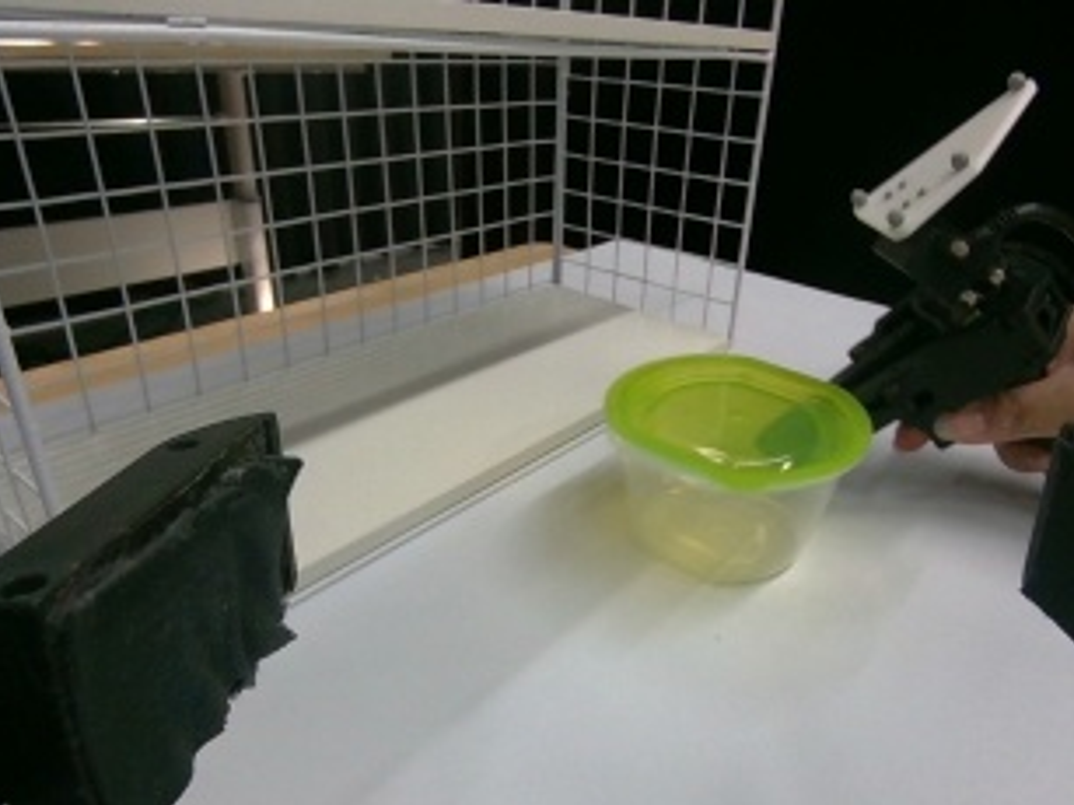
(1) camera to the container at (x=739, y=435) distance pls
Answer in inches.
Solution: About 13.8 in from the camera.
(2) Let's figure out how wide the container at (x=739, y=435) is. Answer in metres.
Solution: It measures about 0.097 m.
